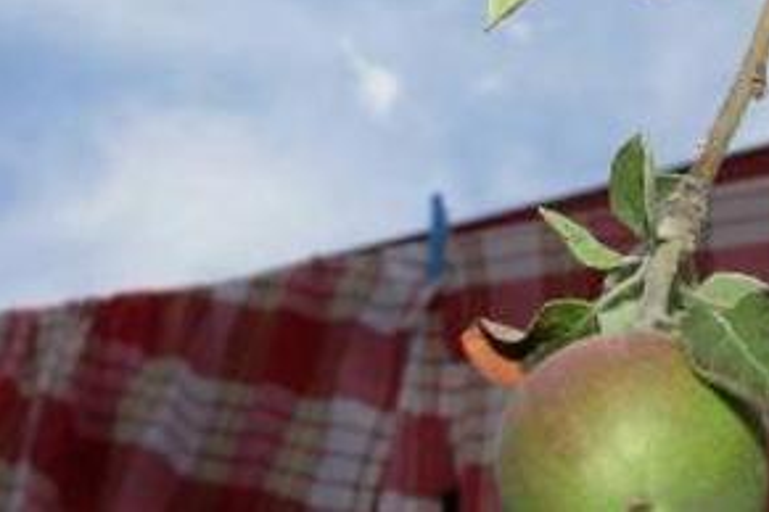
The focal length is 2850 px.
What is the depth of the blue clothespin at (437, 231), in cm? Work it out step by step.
Endpoints: (440, 192), (434, 282)
Actual size ≈ 5.8 cm
Apparent size = √((440 − 434)² + (282 − 192)²) = 90 px
Distance from the camera = focal length × actual size / apparent size = 2850 × 5.8 / 90 = 183.7 cm
